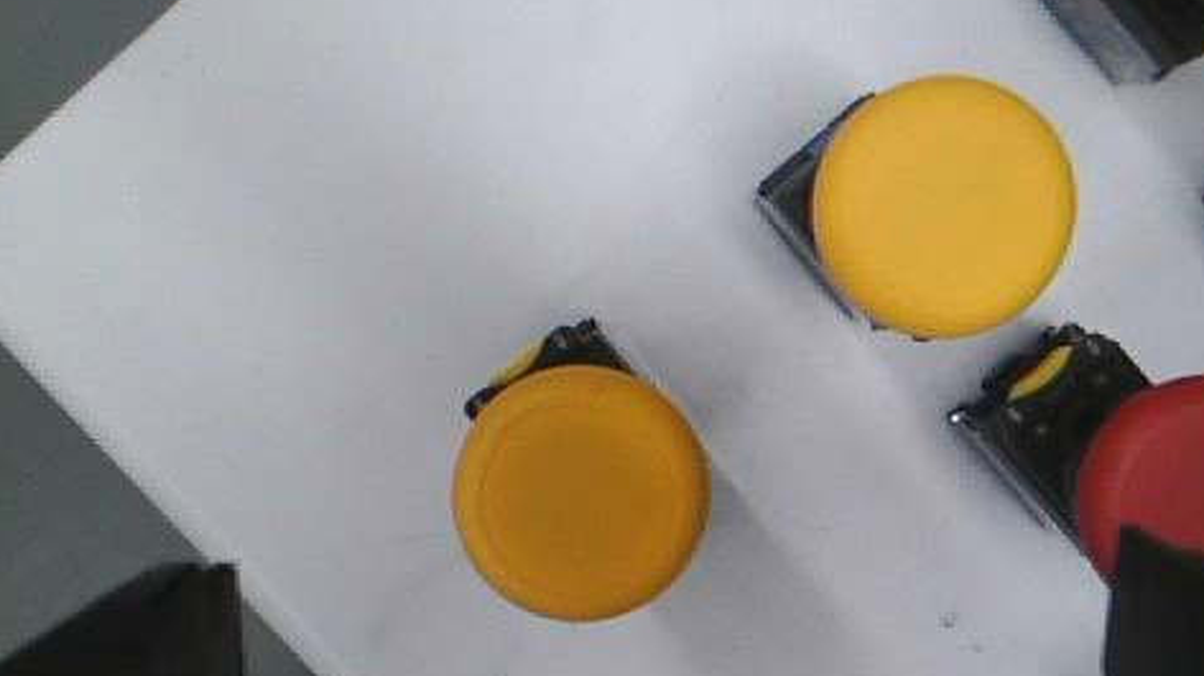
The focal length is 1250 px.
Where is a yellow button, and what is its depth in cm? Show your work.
Pixel: (582, 473)
Edge pixels: (455, 492), (707, 492)
Span in pixels = 707 - 455 = 252 px
Physical span: about 3.7 cm
Depth = focal length * physical span / span in pixels = 1250 * 3.7 / 252 = 18.4 cm
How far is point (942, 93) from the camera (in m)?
0.18
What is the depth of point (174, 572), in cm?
9.8
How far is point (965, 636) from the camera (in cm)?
26.5
